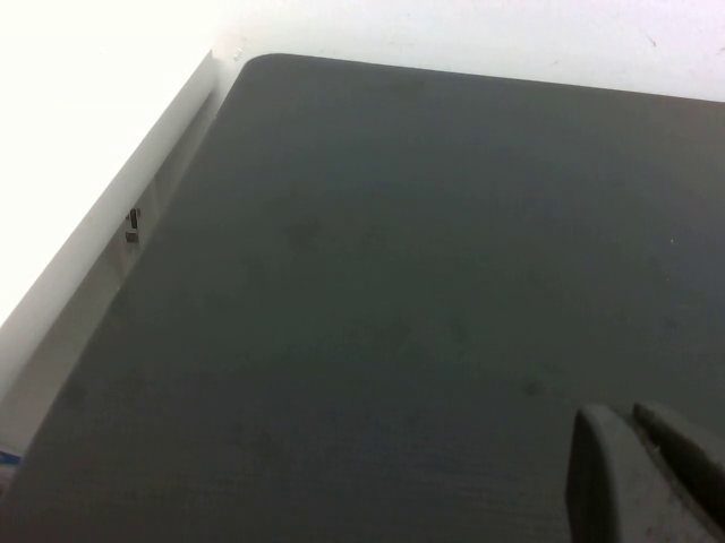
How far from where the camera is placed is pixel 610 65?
0.587 meters

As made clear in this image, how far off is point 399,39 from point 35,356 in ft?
1.309

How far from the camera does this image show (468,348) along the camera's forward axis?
1.111ft

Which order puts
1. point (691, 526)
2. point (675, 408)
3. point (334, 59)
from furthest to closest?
point (334, 59)
point (675, 408)
point (691, 526)

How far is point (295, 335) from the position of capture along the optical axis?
1.111 ft

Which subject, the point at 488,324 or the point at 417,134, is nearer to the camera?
the point at 488,324

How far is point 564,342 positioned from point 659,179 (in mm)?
187

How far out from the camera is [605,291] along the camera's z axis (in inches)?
14.84

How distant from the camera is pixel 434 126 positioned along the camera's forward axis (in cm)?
50.9

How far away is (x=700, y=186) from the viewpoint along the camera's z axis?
46.5cm

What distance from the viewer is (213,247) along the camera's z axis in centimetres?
38.7

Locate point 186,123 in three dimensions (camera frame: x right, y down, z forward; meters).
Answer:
(-0.138, -0.126, 0.551)

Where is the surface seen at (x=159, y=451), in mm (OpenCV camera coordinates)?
(-82, 71, 285)

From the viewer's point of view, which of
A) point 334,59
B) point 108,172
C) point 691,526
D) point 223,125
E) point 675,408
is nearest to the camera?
point 691,526

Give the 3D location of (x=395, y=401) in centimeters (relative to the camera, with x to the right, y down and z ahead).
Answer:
(1.7, 5.5, 31.1)

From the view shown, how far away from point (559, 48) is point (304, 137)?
249 millimetres

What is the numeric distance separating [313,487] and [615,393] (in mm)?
149

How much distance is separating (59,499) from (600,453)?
237mm

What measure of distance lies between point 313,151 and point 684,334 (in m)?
0.259

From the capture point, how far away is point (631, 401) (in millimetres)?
319

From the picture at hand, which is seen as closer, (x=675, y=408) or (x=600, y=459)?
(x=600, y=459)

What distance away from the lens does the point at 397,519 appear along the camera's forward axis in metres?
0.267
